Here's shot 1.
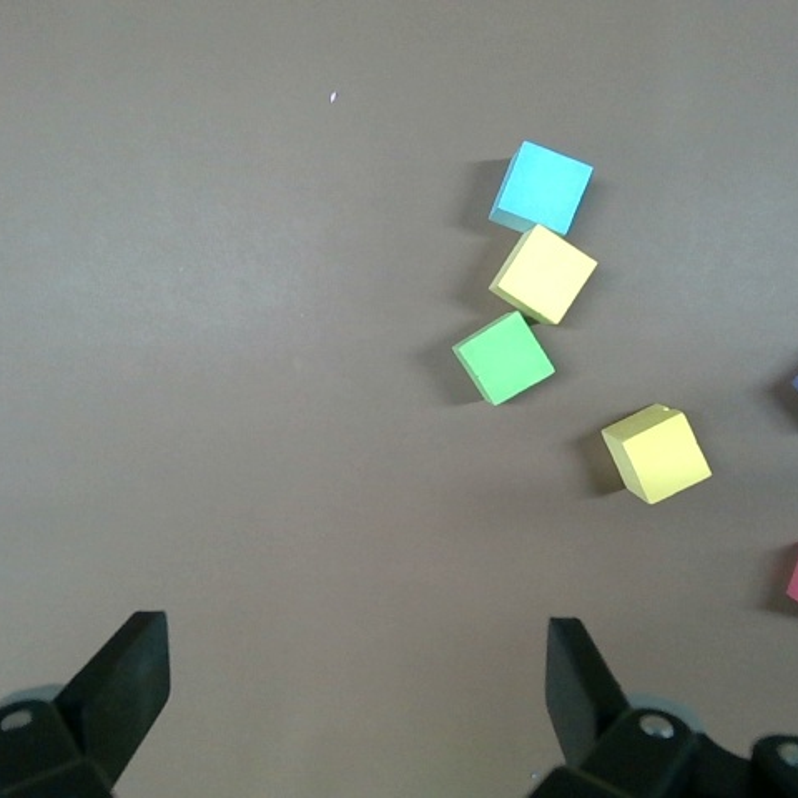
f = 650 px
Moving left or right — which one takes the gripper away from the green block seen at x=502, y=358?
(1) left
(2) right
(1)
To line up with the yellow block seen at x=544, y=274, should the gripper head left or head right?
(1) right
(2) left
(1)
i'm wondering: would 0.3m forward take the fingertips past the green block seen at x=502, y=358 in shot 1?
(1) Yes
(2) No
(2)
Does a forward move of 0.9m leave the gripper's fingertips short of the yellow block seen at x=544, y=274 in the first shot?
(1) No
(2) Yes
(1)
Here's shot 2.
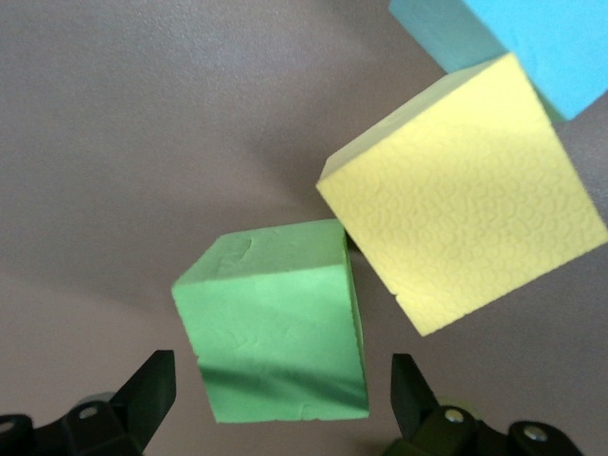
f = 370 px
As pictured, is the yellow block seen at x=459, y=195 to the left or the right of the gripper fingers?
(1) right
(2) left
(1)
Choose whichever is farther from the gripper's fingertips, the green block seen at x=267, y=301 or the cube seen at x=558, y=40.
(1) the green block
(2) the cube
(2)
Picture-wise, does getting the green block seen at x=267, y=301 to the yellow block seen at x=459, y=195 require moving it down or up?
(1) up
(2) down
(1)
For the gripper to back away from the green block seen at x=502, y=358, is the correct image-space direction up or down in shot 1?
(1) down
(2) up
(1)
